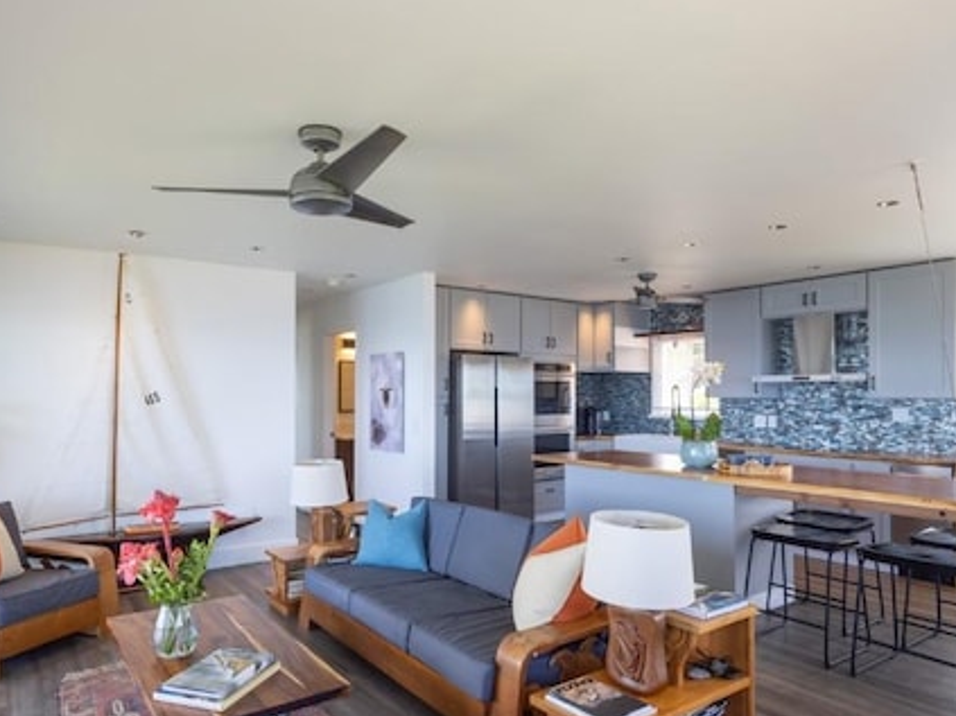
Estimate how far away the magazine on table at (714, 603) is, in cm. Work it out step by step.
Edge pixels: (680, 613), (743, 594)
Real span ≈ 25.1 cm
Span in pixels = √((743 − 680)² + (613 − 594)²) = 66 px
Focal length ≈ 670 px
Distance from the camera = focal length × real span / span in pixels = 670 × 25.1 / 66 = 254.8 cm
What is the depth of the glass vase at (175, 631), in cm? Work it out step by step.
Edge pixels: (175, 604), (175, 659)
Real span ≈ 21.6 cm
Span in pixels = 659 − 604 = 55 px
Distance from the camera = focal length × real span / span in pixels = 670 × 21.6 / 55 = 263.1 cm
